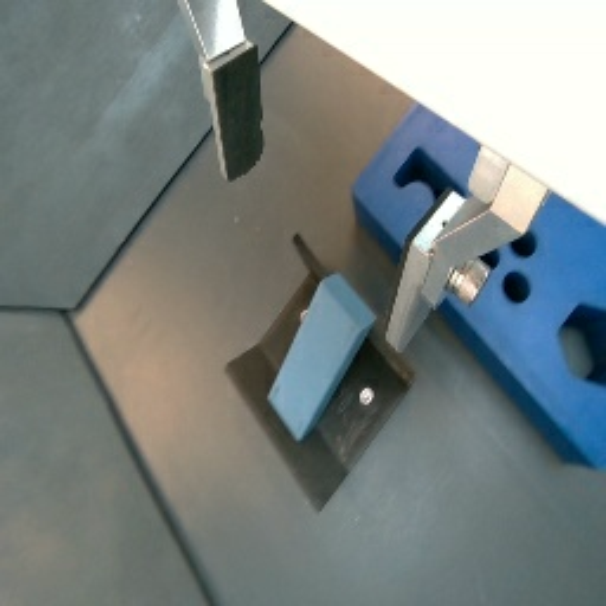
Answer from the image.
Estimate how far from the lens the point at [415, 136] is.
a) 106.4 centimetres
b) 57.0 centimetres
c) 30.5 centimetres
c
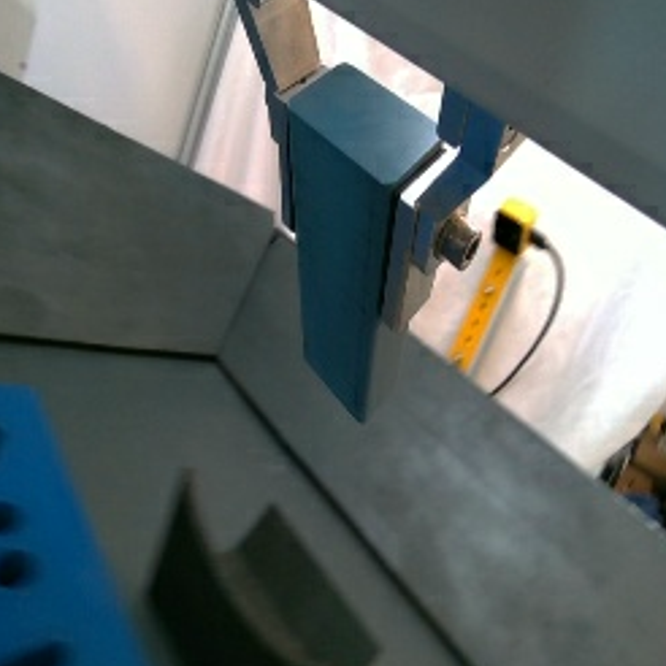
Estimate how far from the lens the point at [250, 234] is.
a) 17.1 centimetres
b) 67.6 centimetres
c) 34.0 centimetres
b
